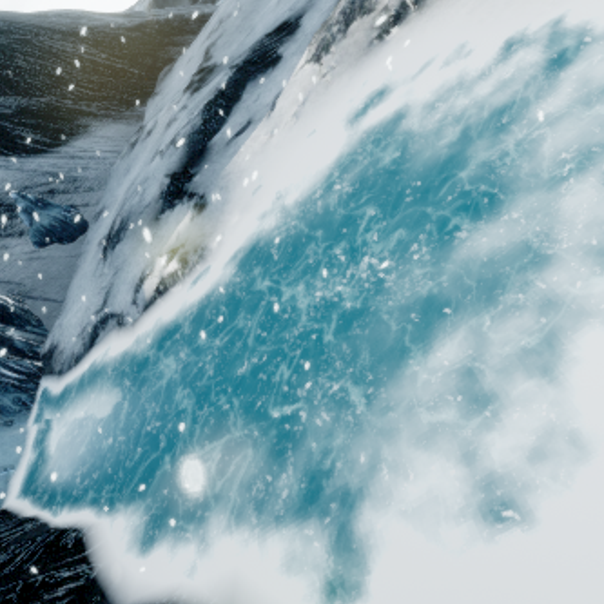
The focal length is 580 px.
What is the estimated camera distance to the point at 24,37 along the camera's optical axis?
69.3 feet

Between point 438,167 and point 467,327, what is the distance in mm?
2070

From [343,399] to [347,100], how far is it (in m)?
4.68

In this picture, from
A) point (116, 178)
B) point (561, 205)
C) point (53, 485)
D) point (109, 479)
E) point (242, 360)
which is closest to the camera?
point (561, 205)

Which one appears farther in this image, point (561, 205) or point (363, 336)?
point (363, 336)

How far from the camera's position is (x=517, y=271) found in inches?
178

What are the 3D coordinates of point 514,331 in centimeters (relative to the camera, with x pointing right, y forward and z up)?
(137, 421, -21)

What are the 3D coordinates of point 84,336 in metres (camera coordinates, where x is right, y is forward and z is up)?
(-4.20, 10.59, -0.66)

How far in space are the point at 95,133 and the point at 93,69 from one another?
3906 mm

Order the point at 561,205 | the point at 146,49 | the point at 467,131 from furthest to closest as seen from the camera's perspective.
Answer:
the point at 146,49 → the point at 467,131 → the point at 561,205

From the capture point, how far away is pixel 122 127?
18.7 meters

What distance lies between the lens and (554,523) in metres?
3.23

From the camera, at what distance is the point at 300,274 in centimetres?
674

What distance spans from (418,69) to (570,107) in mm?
2463

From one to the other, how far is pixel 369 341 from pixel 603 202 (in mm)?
1911

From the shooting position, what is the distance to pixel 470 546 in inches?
135

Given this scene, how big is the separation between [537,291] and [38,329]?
12068 millimetres

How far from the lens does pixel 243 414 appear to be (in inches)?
232

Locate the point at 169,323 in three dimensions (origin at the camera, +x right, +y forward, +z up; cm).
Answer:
(-199, 841, -33)

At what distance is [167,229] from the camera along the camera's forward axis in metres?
10.1

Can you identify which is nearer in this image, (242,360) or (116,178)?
(242,360)

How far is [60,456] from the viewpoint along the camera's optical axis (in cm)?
900
